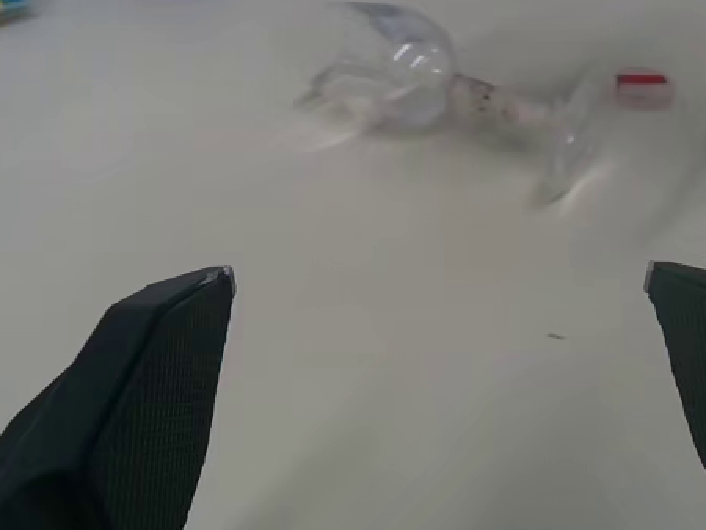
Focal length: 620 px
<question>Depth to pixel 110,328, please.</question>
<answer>7.5 cm</answer>
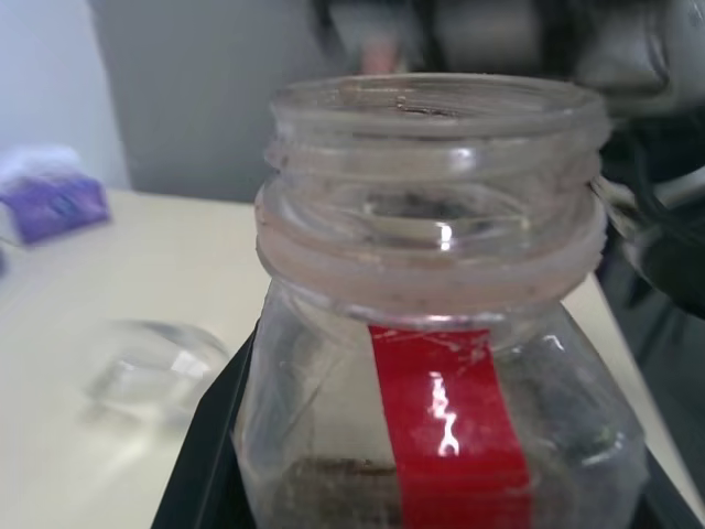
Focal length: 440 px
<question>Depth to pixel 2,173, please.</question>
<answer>53.3 cm</answer>
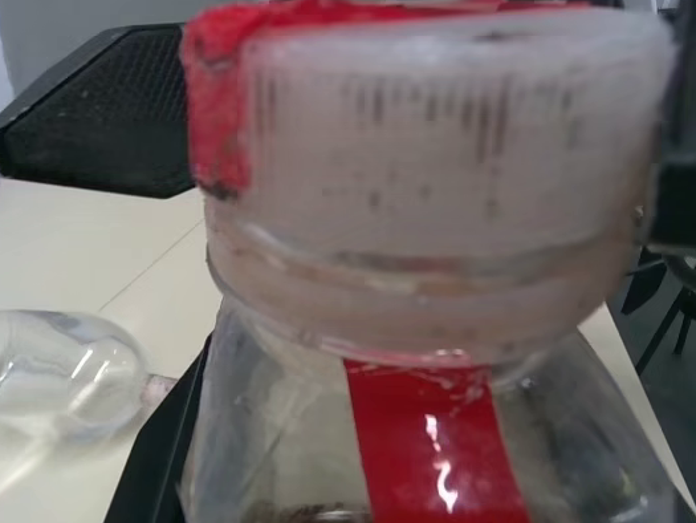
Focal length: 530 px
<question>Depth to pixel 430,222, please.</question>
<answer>6.8 cm</answer>
